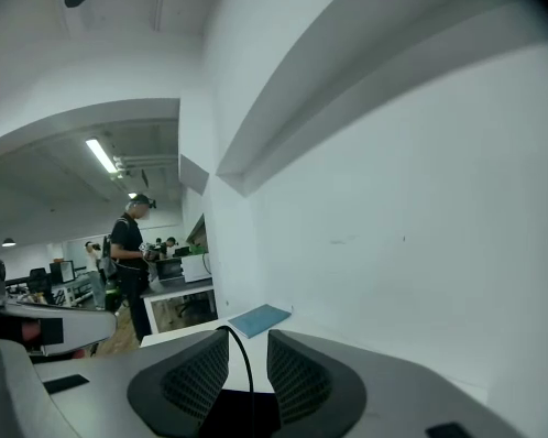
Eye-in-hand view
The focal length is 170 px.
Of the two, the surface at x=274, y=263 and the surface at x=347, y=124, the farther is the surface at x=274, y=263.
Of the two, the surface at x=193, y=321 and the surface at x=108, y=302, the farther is the surface at x=193, y=321.
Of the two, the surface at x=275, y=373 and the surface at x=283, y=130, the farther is the surface at x=283, y=130.
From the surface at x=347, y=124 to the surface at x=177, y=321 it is 278.7 centimeters.
